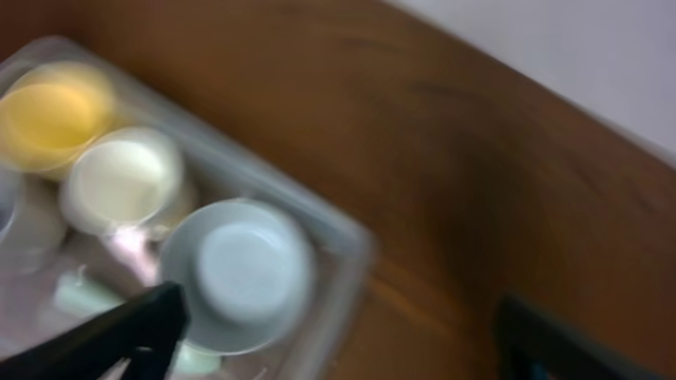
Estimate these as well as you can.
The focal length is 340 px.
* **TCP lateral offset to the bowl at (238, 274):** 4 inches to the left
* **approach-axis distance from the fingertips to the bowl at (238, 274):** 7 inches
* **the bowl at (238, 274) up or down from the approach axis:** down
